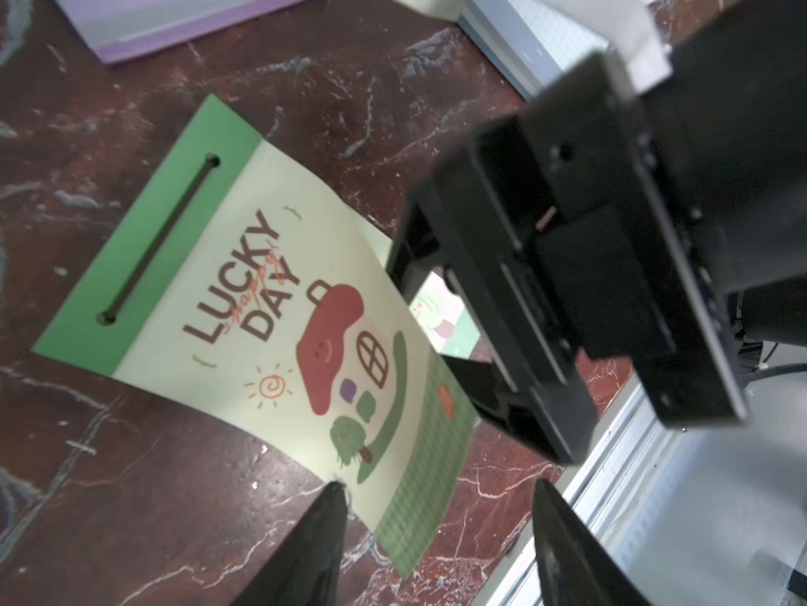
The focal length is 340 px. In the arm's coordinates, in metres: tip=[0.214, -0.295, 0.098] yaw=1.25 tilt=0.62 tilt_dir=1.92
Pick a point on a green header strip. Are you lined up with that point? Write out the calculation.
Green header strip: pixel (87, 344)
Where the gripper would land if lowered vertically: (355, 397)
Offset right in the image: about -0.093 m
Offset up in the image: about 0.036 m
Image right, in the arm's axes = (cos(yaw), sin(yaw)) = (cos(1.25), sin(1.25)) = (0.315, 0.949)
Image up, in the arm's axes = (-sin(yaw), cos(yaw)) = (-0.949, 0.315)
Move = offset right * image right + offset up * image up = -0.093 * (0.315, 0.949) + 0.036 * (-0.949, 0.315) = (-0.063, -0.077) m
New position = tip + move = (0.214, -0.295) + (-0.063, -0.077) = (0.151, -0.372) m
Length of the move = sqrt((-0.063)^2 + (-0.077)^2) = 0.099 m
Lined up (within 0.02 m)? 0.099 >= 0.02, so no
